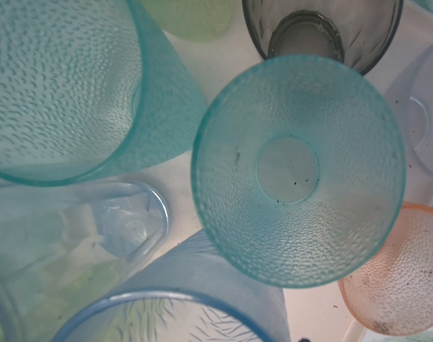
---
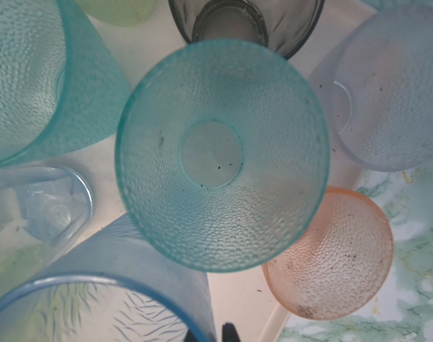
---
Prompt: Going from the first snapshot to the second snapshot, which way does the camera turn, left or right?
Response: right

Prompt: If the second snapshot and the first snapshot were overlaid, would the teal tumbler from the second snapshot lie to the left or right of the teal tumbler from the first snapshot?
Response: left

